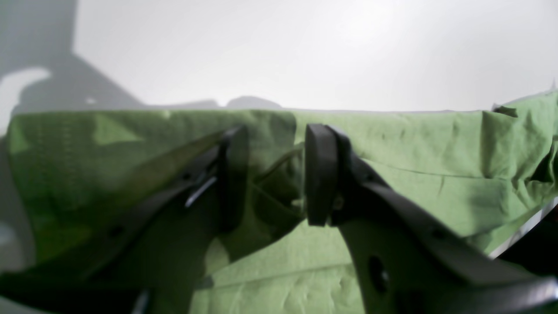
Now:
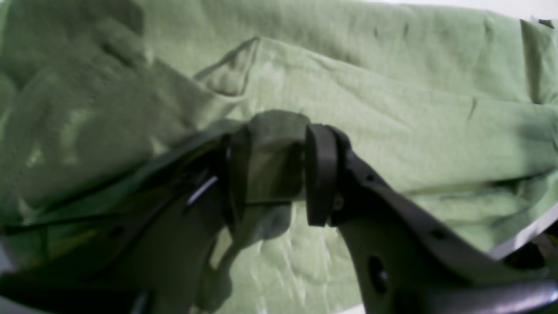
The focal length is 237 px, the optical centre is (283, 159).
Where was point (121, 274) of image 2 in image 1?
on the gripper
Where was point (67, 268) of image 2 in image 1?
on the gripper
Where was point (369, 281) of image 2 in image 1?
on the gripper
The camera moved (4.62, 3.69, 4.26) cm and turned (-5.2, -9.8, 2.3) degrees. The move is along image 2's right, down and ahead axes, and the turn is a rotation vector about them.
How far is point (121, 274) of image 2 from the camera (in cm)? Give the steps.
Same point in image 1: it moves with the camera, so can't triangulate
Estimated depth ≈ 5.1 cm
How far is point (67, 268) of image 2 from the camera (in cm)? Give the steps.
Same point in image 1: it moves with the camera, so can't triangulate
Estimated depth ≈ 4.8 cm
